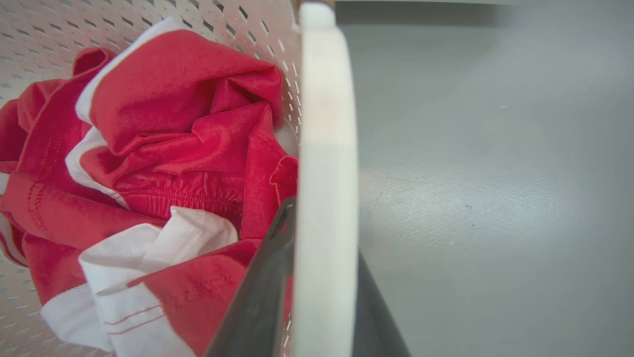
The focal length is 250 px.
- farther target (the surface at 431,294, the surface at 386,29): surface at 386,29
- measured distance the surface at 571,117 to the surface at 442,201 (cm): 11
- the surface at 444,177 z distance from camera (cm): 19
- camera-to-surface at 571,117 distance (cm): 18
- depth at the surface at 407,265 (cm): 19
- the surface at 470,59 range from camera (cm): 20
